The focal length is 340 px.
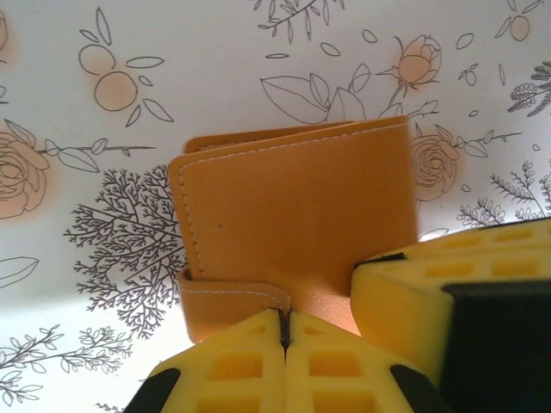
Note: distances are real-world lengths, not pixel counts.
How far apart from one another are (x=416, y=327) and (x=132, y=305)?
0.092 m

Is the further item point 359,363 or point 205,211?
point 205,211

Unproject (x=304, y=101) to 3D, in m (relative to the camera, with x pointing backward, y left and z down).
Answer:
(-0.116, -0.009, -0.037)

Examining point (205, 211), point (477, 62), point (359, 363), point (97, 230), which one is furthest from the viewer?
point (477, 62)

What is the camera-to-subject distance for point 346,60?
11.7cm

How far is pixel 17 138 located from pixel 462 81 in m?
0.155

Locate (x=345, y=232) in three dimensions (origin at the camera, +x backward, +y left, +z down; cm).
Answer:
(-9.9, -2.0, 0.8)

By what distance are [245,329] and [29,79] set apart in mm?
94

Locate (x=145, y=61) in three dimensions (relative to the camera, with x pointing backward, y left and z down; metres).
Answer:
(-0.103, 0.041, -0.045)

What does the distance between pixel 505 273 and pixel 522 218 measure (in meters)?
0.102

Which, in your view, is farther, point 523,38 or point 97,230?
point 523,38

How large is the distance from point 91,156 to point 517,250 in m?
0.118

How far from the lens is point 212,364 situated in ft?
0.220

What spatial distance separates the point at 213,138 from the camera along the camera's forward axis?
11.0cm

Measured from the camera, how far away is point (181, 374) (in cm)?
6.2

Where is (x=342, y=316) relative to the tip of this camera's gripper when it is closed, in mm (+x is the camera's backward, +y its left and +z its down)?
(-9, -18, -1)

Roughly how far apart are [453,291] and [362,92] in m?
0.082

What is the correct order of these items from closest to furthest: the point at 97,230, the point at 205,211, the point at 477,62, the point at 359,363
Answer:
the point at 359,363, the point at 205,211, the point at 97,230, the point at 477,62

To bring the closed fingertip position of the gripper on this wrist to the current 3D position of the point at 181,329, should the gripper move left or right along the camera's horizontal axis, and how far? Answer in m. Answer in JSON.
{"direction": "left", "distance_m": 0.037}

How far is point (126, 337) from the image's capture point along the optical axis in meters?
0.116

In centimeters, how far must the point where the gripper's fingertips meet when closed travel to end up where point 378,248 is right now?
3.8

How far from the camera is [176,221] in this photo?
0.113 m

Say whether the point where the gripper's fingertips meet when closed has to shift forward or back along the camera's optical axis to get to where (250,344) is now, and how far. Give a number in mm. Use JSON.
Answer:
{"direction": "back", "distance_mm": 21}

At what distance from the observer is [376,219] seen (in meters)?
0.102

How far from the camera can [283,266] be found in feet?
0.312

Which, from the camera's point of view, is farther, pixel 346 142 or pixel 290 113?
pixel 290 113

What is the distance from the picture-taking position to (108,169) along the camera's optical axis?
0.346ft
